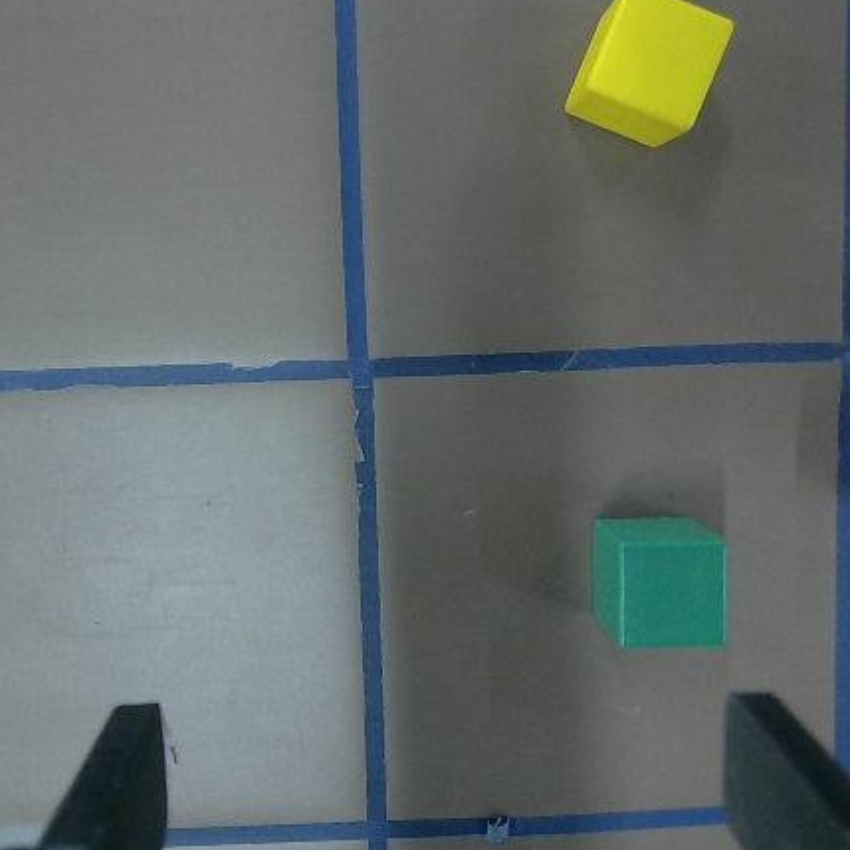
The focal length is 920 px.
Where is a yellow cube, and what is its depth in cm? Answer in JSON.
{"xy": [658, 48], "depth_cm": 38.8}
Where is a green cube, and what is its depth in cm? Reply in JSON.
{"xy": [658, 565], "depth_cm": 41.1}
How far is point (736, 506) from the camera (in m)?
0.460
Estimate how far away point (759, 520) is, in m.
0.461
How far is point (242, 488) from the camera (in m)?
0.458
